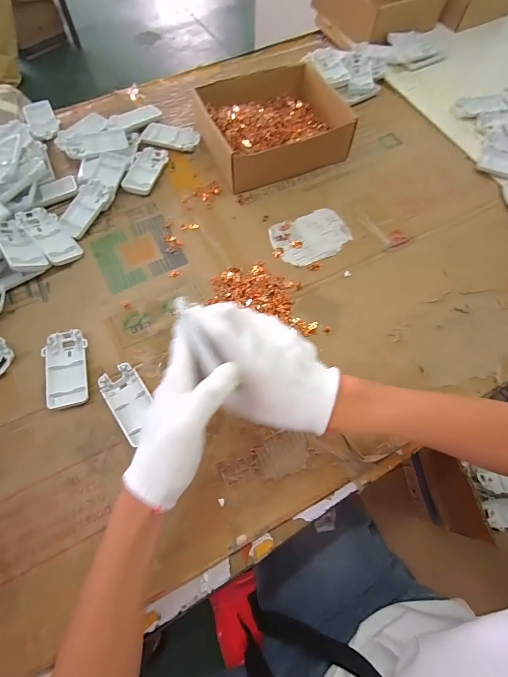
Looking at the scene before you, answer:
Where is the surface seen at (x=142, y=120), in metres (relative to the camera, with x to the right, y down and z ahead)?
(-0.190, -0.370, 0.596)

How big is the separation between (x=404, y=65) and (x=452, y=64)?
90 millimetres

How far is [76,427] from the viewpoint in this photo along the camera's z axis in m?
0.402

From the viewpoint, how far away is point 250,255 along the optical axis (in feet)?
1.641

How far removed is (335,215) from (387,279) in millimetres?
130

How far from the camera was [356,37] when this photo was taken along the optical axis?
27.36 inches

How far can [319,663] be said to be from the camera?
1.296ft

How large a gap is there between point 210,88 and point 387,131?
0.309 meters

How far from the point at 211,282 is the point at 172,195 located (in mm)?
174

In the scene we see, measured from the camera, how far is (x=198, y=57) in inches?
71.61

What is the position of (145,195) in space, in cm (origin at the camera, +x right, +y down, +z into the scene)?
(-16.7, -22.0, 53.8)

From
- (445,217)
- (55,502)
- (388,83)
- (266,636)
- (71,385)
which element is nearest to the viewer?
(55,502)

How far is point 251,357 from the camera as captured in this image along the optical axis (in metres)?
0.288

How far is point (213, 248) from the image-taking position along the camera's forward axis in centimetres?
50.4

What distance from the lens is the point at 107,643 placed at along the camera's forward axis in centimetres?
24.1

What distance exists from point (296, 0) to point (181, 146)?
82.5 cm

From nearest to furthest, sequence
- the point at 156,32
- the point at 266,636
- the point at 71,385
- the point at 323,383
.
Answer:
the point at 323,383, the point at 71,385, the point at 266,636, the point at 156,32

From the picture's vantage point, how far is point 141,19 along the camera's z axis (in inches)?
72.38

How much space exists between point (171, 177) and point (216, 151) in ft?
0.264

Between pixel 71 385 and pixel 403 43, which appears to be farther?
pixel 403 43

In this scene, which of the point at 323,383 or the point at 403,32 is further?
the point at 403,32

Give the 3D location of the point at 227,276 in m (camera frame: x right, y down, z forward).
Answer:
(-0.036, -0.086, 0.483)

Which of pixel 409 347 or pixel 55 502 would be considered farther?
pixel 409 347
